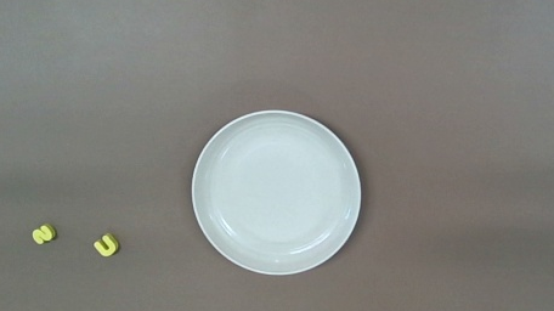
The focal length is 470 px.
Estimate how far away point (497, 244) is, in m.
0.58
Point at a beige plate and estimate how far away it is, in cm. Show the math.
Location: (277, 192)
Endpoints: (191, 193), (361, 193)
Apparent size = 361 − 191 = 170 px
True size ≈ 20.1 cm
Depth = focal length × true size / apparent size = 470 × 20.1 / 170 = 55.6 cm
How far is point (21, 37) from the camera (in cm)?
55.2
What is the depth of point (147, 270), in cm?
60.1
